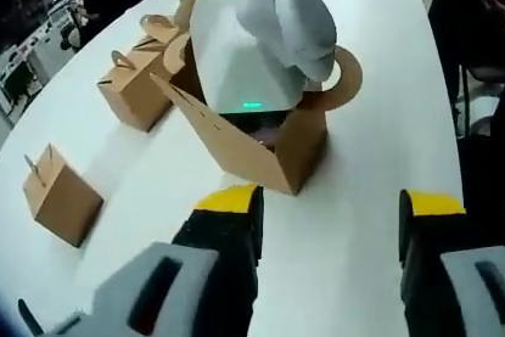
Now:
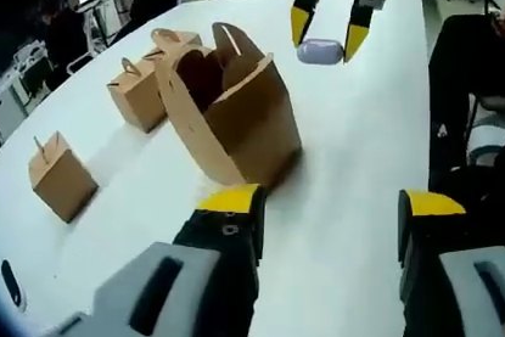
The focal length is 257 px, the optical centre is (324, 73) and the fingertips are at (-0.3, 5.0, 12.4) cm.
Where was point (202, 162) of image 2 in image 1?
[225, 159]
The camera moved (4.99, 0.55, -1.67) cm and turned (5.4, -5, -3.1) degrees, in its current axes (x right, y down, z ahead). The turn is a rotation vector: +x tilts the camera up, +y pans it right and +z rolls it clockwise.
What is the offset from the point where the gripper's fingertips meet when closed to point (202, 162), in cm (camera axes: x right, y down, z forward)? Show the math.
Same point in image 1: (225, 159)
Lens distortion: too large to triangulate
Depth ≈ 24.5 cm
Right of the camera ≈ -13.2 cm
Down from the camera ≈ 9.6 cm
From the fingertips = (right, down, depth) − fingertips = (-13.2, 9.6, 24.5) − (-0.3, 5.0, 12.4) = (-12.9, 4.6, 12.1) cm
Between the fingers? no
